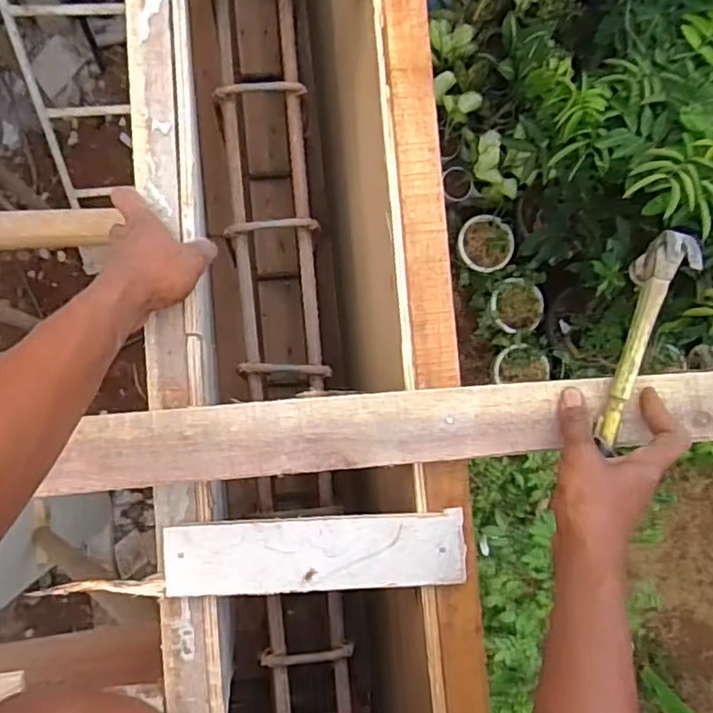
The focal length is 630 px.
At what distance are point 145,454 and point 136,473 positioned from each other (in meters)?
0.016

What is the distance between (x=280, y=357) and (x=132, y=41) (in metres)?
0.409

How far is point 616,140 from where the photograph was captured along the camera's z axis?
5.890ft

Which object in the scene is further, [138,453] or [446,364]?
[446,364]

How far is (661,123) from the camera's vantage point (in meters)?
1.812

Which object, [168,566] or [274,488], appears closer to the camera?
[168,566]

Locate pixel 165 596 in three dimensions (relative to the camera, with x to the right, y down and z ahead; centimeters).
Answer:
(-16.6, 20.9, 54.4)

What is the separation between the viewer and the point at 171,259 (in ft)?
1.640

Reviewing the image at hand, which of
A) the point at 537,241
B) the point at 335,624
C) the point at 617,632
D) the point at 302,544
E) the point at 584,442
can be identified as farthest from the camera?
the point at 537,241

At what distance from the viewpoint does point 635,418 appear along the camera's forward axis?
526 mm

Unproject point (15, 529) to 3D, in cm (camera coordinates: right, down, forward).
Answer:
(-121.6, 61.9, 223.3)

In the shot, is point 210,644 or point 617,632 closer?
point 617,632

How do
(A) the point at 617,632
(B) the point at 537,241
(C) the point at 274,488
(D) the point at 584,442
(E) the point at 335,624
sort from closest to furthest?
(A) the point at 617,632 → (D) the point at 584,442 → (E) the point at 335,624 → (C) the point at 274,488 → (B) the point at 537,241

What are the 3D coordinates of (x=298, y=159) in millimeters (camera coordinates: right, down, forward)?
(-58, -195, 627)

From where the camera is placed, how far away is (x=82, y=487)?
474 mm

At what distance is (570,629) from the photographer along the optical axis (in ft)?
1.308

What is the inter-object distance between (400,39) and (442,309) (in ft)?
0.801

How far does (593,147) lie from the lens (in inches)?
72.79

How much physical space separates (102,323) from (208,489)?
0.686 ft

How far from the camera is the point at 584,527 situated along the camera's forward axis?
1.418ft

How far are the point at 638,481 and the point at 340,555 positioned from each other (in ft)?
0.806

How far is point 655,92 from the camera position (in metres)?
1.861

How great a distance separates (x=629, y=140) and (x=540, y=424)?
153.0 cm
